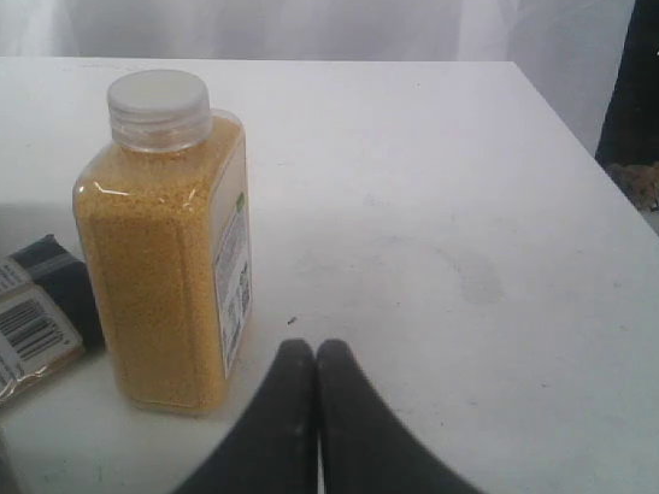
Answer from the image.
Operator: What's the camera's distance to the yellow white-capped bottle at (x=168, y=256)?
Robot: 24.1 centimetres.
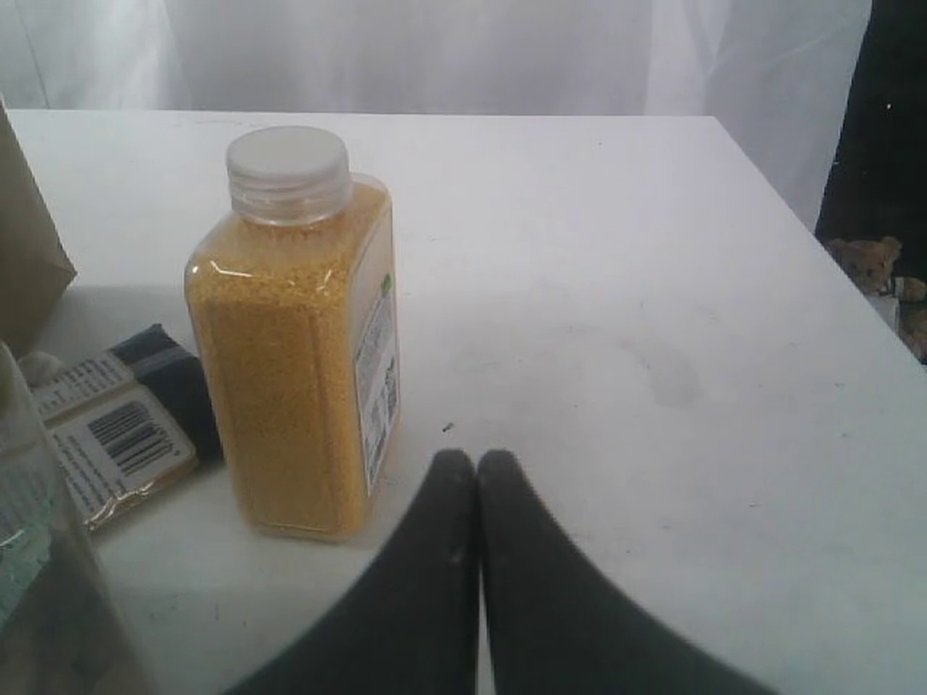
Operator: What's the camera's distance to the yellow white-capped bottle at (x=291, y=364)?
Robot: 24.5 centimetres.
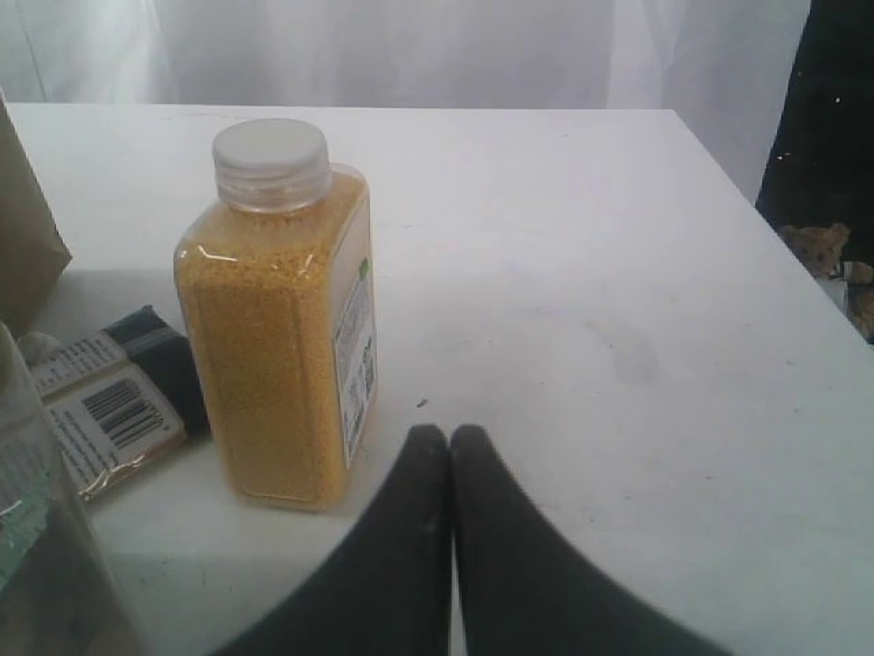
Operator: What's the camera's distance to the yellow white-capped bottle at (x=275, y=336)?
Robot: 24.3 centimetres.
